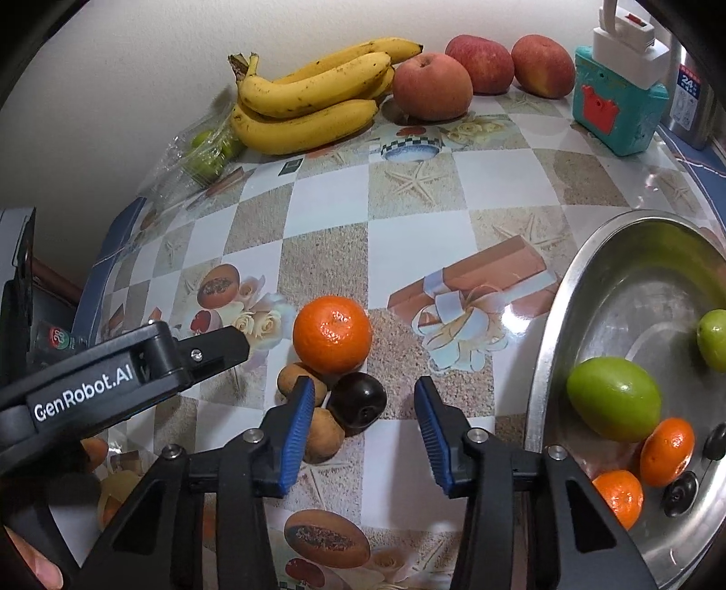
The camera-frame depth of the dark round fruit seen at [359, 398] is 5 inches.
